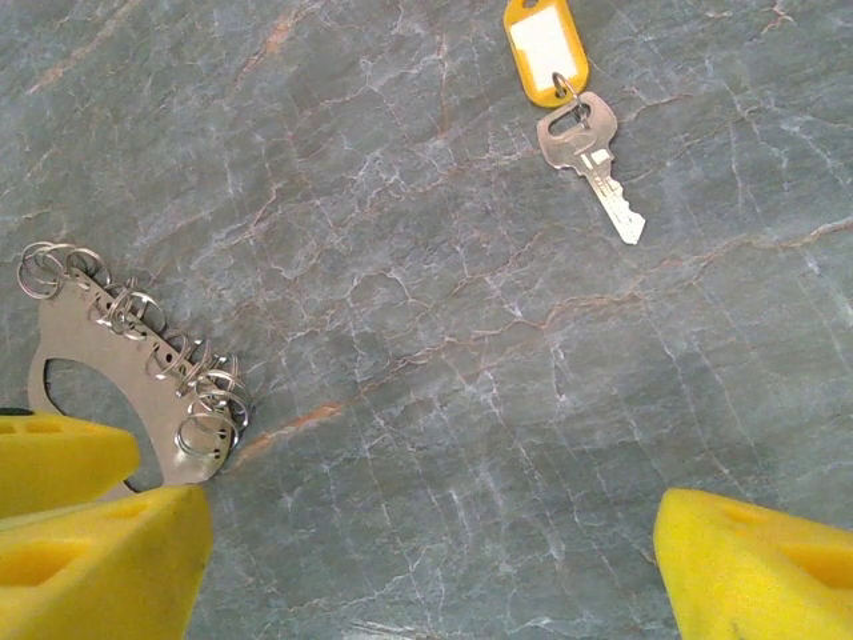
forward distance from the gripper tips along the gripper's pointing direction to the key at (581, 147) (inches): 4.2
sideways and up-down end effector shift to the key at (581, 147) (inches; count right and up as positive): 1.9, 1.9
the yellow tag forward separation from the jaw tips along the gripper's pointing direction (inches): 5.3
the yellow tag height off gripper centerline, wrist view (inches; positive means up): 3.3
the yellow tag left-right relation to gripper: right
